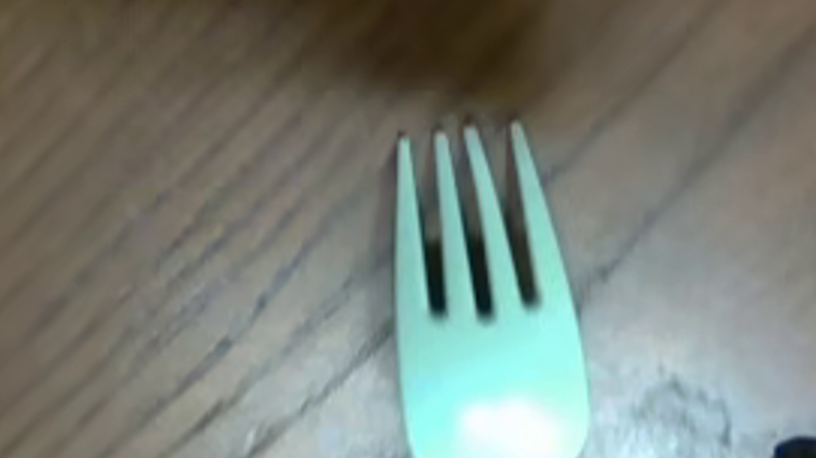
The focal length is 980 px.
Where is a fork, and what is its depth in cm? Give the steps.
Pixel: (492, 348)
Edge pixels: (408, 421), (585, 401)
Size in pixels = √((585 − 408)² + (421 − 401)²) = 178 px
Physical size ≈ 2.5 cm
Depth = focal length × physical size / size in pixels = 980 × 2.5 / 178 = 13.8 cm
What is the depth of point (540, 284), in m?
0.134
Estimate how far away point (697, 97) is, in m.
0.132
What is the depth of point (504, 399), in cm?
13.3
